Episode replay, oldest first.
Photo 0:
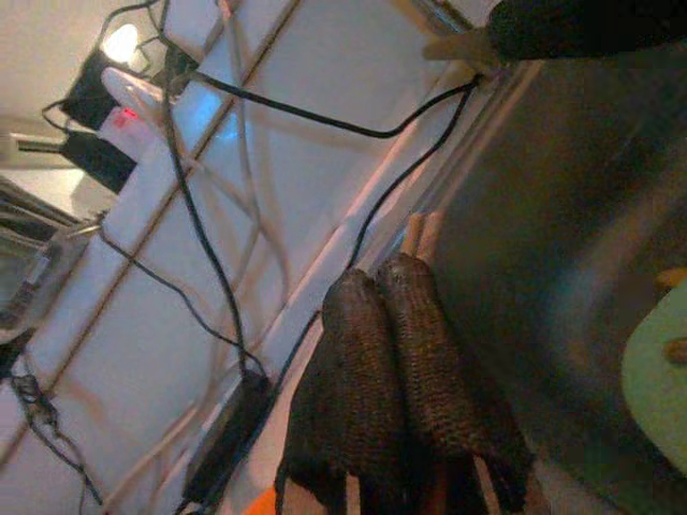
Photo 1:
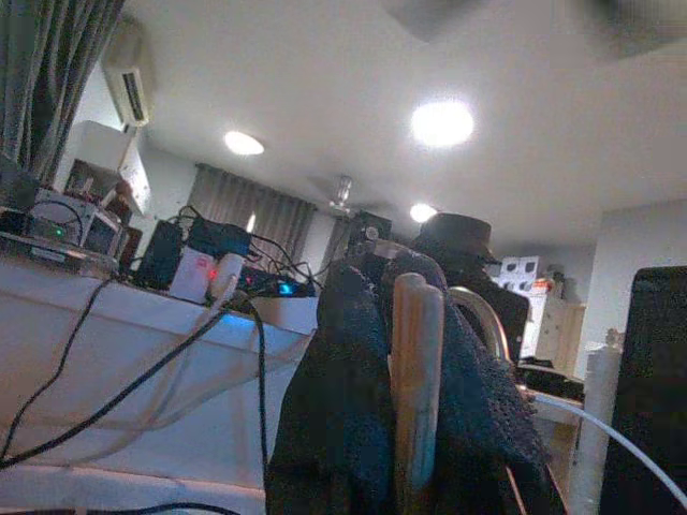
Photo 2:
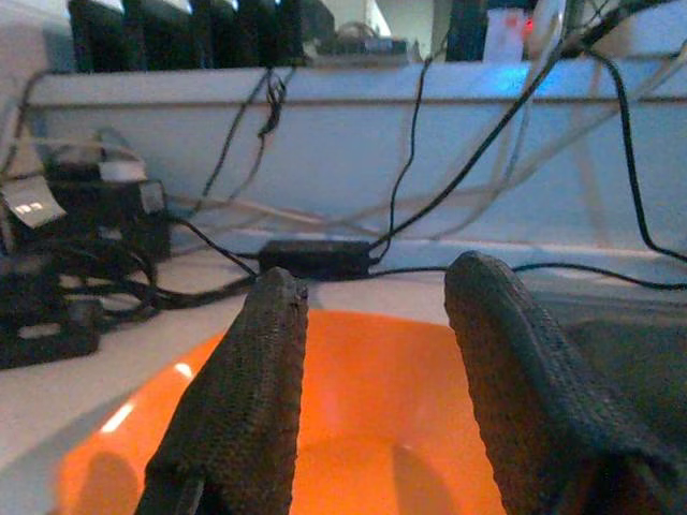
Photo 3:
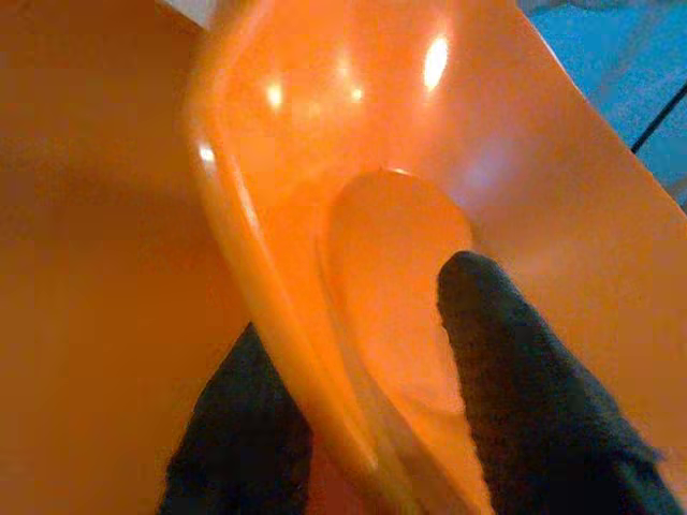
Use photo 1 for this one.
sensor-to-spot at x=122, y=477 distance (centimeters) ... 46.8
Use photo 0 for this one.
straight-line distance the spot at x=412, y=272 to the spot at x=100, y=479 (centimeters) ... 55.4
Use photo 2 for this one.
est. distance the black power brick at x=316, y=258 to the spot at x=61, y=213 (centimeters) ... 29.7
